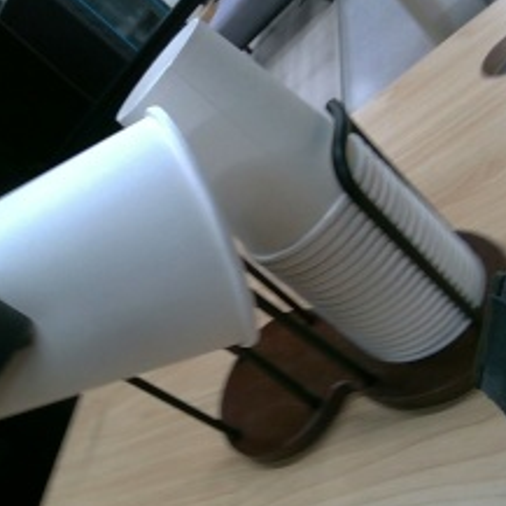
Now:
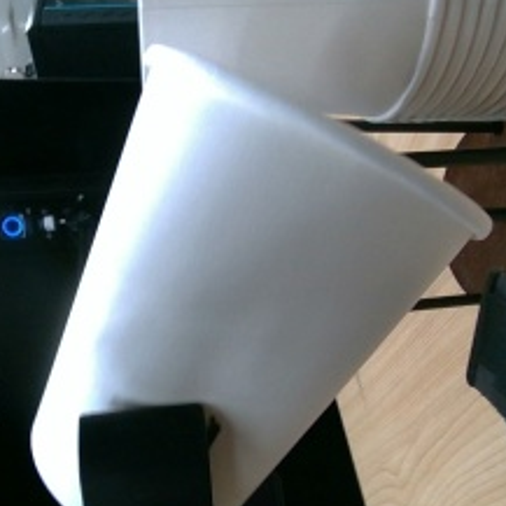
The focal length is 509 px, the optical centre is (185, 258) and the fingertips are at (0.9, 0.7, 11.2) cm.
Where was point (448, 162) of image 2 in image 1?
[274, 316]
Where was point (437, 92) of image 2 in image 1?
[297, 266]
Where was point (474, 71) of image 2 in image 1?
[324, 270]
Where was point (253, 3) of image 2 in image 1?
[223, 111]
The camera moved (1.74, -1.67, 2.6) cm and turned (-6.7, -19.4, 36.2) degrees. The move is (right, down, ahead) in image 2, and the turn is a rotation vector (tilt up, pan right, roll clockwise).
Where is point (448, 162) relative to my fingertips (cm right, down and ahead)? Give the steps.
Same point in image 1: (274, 316)
Lens distortion: small
Corrected for the turn = (274, 316) rotated by (6.7, 19.4, -36.2) degrees = (460, 133)
Shift in y = 133 - 162 = -29 px
Pixels from centre = 133 - 258 = -125 px
Depth = (focal length * move down - pixels from centre * move ahead) / shift = (509 * (-1.67) - (-125) * 2.6) / (-29) = (-850.03 - (-325)) / (-29) = -525.03 / (-29) = 18.1 cm
Right of the camera: about 9.5 cm
Down from the camera: about -3.5 cm
Offset = (right, down, depth) - fingertips = (9.5, -3.5, 18.1) - (0.9, 0.7, 11.2) = (8.6, -4.2, 6.9) cm
Between the fingers? no
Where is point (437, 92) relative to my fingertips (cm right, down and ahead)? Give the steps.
Same point in image 1: (297, 266)
Lens distortion: small, but the parallax is too slight for a reliable depth
Estimated depth: about 17.2 cm
Right of the camera = (x - centre x) * depth / focal length = (437 - 185) * 17.2 / 509 = 8.5 cm
Down from the camera = (y - centre y) * depth / focal length = (92 - 258) * 17.2 / 509 = -5.6 cm
Offset = (right, down, depth) - fingertips = (8.5, -5.6, 17.2) - (0.9, 0.7, 11.2) = (7.6, -6.3, 6.0) cm
Between the fingers? no
